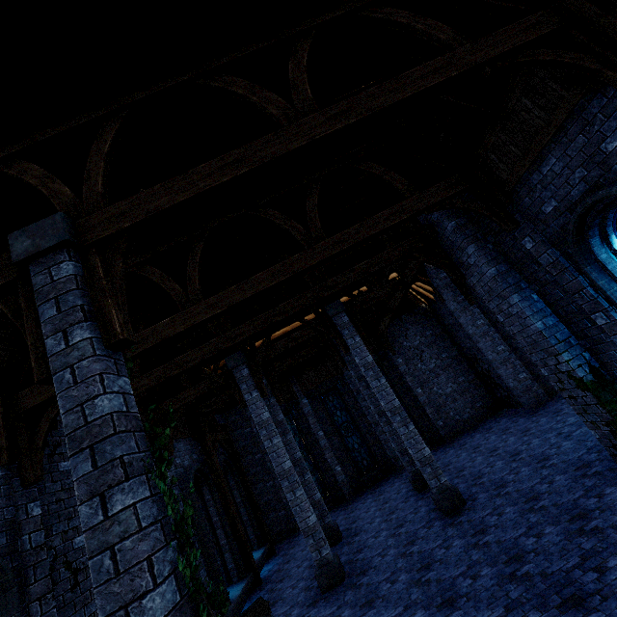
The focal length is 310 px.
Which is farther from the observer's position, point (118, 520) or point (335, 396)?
point (335, 396)

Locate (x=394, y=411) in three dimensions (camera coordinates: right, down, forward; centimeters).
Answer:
(277, 329, 990)

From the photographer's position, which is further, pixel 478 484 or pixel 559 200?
pixel 478 484

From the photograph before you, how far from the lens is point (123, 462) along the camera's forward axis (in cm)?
262

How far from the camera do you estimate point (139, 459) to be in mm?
2783

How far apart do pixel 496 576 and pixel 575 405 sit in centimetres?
398

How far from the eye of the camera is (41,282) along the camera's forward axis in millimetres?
3260

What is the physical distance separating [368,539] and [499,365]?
9.74m

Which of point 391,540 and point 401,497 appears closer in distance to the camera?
point 391,540

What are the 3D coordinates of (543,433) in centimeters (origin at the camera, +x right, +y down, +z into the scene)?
(817, 434, 1073)

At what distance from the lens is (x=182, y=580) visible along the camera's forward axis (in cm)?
250

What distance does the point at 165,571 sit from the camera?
2.42 meters

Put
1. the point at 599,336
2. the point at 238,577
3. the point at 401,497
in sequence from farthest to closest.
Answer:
the point at 401,497
the point at 238,577
the point at 599,336

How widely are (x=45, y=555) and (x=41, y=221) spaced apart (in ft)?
19.0

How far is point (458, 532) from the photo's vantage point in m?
7.68

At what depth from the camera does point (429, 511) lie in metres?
9.70

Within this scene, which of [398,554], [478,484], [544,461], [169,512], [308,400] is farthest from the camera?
[308,400]

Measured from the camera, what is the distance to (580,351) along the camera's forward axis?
21.7 ft

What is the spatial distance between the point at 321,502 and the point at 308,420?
5.67 meters

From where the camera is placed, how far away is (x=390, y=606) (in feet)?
21.0

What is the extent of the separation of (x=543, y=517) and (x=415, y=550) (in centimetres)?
318

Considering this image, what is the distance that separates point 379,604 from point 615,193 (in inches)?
349

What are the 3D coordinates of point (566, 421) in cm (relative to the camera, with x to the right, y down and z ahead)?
(888, 390, 1062)
